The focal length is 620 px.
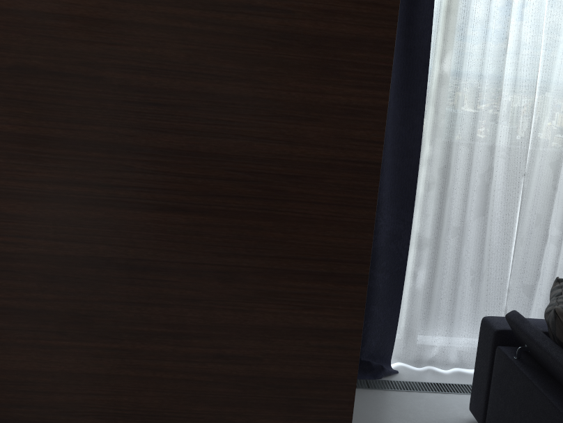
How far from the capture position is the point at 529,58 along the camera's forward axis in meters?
3.12

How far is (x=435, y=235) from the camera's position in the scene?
3.26 meters

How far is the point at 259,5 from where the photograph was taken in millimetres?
1383

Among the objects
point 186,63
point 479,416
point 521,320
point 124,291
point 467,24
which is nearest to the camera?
point 186,63

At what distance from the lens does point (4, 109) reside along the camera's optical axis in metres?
1.40

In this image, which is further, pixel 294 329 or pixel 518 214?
pixel 518 214

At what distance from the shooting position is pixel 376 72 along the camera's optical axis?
56.1 inches

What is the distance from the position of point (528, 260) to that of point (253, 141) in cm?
242

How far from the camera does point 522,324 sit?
2524 millimetres

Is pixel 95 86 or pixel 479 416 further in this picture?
pixel 479 416

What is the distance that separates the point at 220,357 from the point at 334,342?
281mm

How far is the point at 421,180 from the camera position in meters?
3.23

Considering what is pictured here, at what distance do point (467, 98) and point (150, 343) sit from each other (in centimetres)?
229

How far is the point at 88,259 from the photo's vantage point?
1.48 meters

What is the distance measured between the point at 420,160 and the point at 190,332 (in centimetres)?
199

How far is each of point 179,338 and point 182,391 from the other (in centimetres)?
14

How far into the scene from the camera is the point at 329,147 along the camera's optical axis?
1455 mm

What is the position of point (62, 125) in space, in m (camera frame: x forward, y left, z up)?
(1.42, 0.50, 0.20)

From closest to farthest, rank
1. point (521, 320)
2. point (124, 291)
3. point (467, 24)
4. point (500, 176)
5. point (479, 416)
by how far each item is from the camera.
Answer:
1. point (124, 291)
2. point (521, 320)
3. point (479, 416)
4. point (467, 24)
5. point (500, 176)

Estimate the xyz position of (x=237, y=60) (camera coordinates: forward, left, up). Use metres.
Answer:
(1.41, 0.10, 0.35)

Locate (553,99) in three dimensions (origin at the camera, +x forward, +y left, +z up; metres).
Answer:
(3.22, -1.46, 0.60)

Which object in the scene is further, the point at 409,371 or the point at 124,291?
the point at 409,371

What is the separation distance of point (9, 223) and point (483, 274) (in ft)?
8.41
